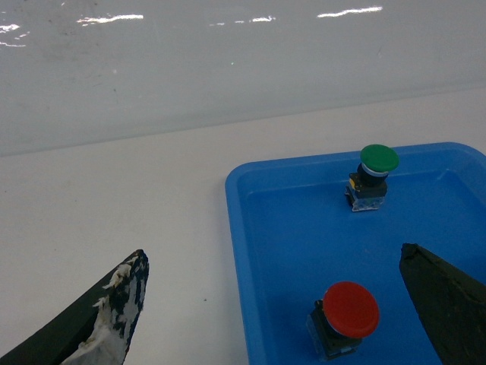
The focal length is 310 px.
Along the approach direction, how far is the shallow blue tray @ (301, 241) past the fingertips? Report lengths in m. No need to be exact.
0.18 m
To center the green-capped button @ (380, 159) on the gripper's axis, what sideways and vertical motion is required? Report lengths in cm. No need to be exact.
12 cm right / 6 cm down
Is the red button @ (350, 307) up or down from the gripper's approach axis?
down
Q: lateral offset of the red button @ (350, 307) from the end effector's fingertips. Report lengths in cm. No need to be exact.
6 cm right
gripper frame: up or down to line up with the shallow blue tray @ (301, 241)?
down
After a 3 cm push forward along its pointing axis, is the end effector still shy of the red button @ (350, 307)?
yes
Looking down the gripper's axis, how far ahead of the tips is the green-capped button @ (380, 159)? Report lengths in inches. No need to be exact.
8 in
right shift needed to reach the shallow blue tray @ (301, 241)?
yes
